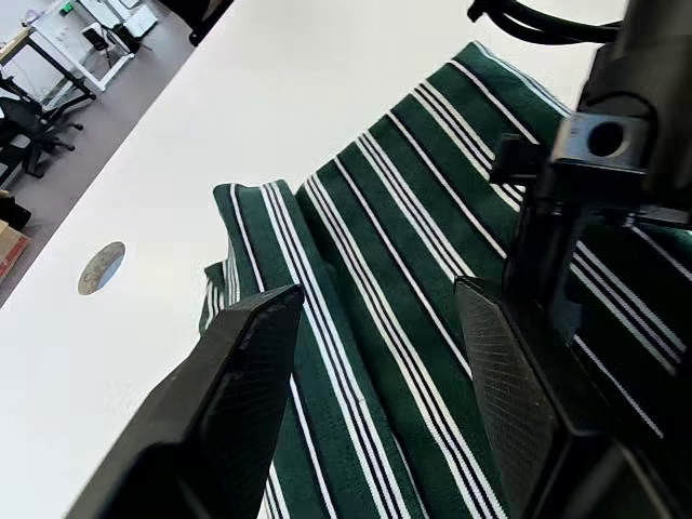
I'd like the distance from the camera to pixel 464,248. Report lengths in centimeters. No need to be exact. Close to 17 centimeters.
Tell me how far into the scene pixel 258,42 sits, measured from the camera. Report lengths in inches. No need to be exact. Pixel 258,42 sits about 16 inches away.
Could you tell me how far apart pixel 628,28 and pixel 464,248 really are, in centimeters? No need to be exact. Looks like 10 centimeters.
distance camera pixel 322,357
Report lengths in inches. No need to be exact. Roughly 6 inches.
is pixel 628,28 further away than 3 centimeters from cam yes
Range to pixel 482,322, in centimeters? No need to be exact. That's 8 centimeters.
